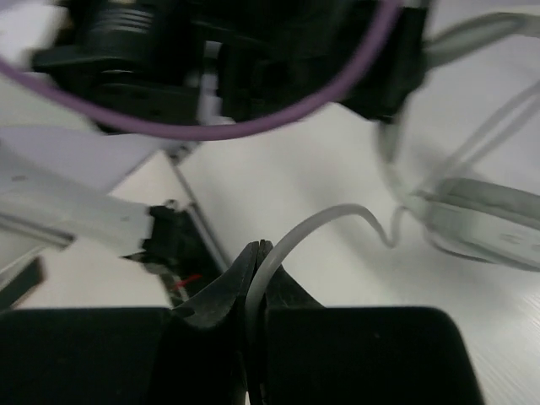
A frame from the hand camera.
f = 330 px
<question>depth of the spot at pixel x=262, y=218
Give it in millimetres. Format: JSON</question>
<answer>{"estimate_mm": 553}</answer>
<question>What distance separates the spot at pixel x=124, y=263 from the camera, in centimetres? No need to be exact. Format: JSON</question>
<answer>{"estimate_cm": 64}</answer>
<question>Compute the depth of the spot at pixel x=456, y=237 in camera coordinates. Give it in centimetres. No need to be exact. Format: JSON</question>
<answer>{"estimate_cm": 24}</answer>
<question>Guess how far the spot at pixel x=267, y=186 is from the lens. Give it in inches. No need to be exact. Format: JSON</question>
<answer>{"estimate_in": 23}</answer>
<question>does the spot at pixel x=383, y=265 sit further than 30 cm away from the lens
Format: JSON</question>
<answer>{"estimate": true}</answer>
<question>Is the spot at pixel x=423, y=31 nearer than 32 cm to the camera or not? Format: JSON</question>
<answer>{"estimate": true}</answer>
